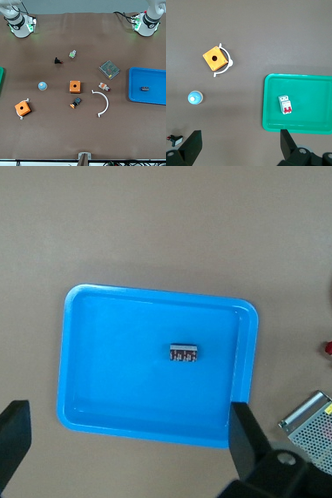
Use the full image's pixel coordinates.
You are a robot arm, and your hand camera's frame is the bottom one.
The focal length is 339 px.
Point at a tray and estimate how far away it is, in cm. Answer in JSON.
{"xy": [72, 359], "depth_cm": 60.7}
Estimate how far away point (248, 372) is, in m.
0.581
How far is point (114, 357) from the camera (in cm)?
61.5
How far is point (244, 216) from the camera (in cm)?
59.2
